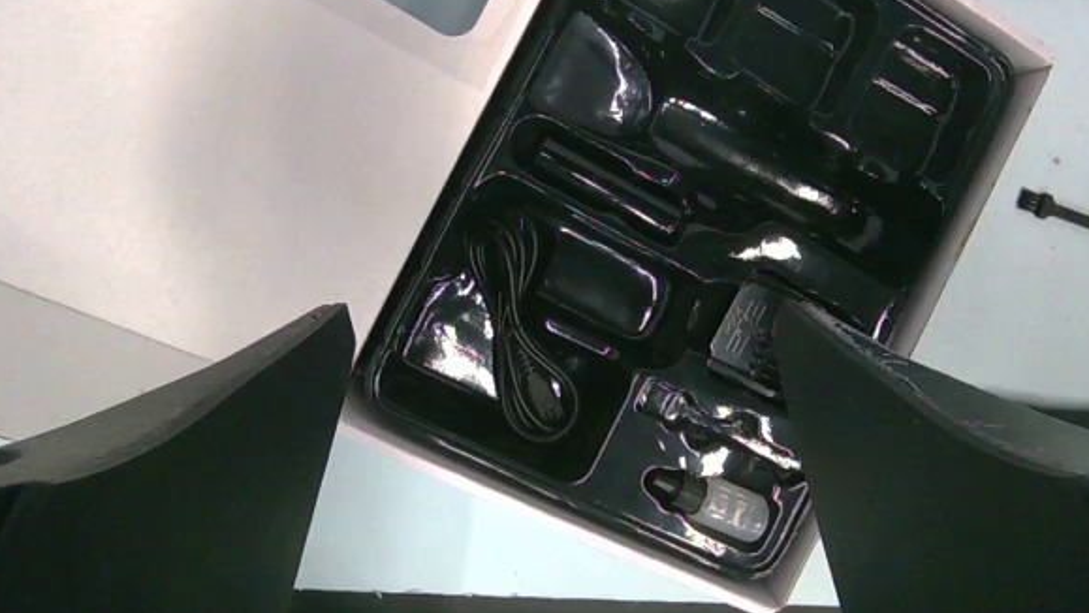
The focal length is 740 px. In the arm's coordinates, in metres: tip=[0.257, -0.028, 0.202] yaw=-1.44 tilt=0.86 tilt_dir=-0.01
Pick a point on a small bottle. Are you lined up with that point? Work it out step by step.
Small bottle: at (719, 506)
Going straight down, the gripper lands at: (500, 249)
Gap right in the image ~ 0.091 m
Gap up in the image ~ -0.111 m
Image right, in the arm's axes = (cos(yaw), sin(yaw)) = (cos(-1.44), sin(-1.44)) = (0.130, -0.991)
Image up, in the arm's axes = (-sin(yaw), cos(yaw)) = (0.991, 0.130)
Move = gap right * image right + gap up * image up = 0.091 * (0.130, -0.991) + (-0.111) * (0.991, 0.130) = (-0.098, -0.105) m
Goal = tip + move = (0.257, -0.028) + (-0.098, -0.105) = (0.159, -0.133) m
Distance to move = sqrt((-0.098)**2 + (-0.105)**2) = 0.144 m
Lined up (within 0.02 m)? 0.144 >= 0.02, so no
